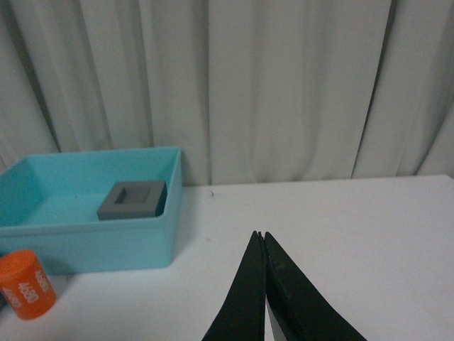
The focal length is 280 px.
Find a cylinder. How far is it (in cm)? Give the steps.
Position in the image: (26, 285)
Endpoints: (8, 254), (39, 316)
Apparent size = √((39 - 8)² + (316 - 254)²) = 69 px
Actual size ≈ 9.0 cm
Depth = focal length · actual size / apparent size = 280 · 9.0 / 69 = 36.5 cm
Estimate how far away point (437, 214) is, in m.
0.53
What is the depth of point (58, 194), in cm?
60.9
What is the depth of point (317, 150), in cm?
60.4
